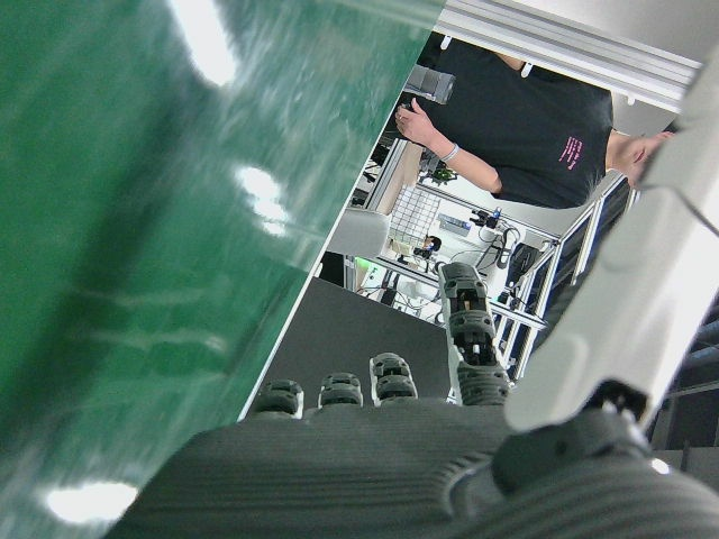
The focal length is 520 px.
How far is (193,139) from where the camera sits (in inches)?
4.68

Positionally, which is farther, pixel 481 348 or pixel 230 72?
pixel 481 348

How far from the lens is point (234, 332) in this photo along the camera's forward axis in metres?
0.208

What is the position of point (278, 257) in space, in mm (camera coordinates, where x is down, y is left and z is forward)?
(-7, 36, 224)

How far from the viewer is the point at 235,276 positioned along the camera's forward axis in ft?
0.591

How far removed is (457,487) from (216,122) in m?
0.096

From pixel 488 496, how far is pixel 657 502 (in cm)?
2.6

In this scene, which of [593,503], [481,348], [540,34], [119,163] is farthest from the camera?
[540,34]

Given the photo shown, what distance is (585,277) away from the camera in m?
0.089

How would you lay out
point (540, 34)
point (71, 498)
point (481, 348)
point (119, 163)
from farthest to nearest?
point (540, 34) → point (481, 348) → point (71, 498) → point (119, 163)

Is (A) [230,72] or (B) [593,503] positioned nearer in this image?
(B) [593,503]

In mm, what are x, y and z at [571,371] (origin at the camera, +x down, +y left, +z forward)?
(16, -34, 84)

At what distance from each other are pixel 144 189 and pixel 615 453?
0.330 ft

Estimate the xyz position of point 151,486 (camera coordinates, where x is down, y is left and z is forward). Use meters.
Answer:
(0.040, 0.040, 0.098)

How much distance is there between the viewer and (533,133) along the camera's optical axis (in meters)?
1.575

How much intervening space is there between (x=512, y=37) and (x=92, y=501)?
0.673 metres

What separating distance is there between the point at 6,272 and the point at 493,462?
8.9cm

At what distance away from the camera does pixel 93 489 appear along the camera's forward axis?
0.141m

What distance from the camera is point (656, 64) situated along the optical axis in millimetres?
630

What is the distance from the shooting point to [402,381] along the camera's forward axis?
0.238m

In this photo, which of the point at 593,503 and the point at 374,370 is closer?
the point at 593,503

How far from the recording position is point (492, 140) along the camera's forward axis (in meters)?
1.592

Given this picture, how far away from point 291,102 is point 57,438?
0.113 metres
